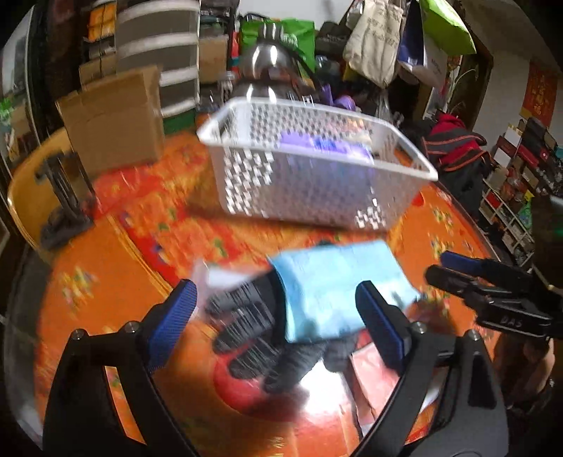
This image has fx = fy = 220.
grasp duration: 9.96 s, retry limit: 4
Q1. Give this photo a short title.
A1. Cluttered table with laundry basket

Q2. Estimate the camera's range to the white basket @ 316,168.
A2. roughly 22.3 centimetres

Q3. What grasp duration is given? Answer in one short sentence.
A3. The grasp duration is 9.96 s.

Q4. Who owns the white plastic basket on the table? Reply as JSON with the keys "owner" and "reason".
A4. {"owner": null, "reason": "The photo doesn't show who the basket belongs to."}

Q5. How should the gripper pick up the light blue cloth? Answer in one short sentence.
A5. Pinch a fold of the cloth gently and lift it slowly so nothing beneath it gets dragged along.

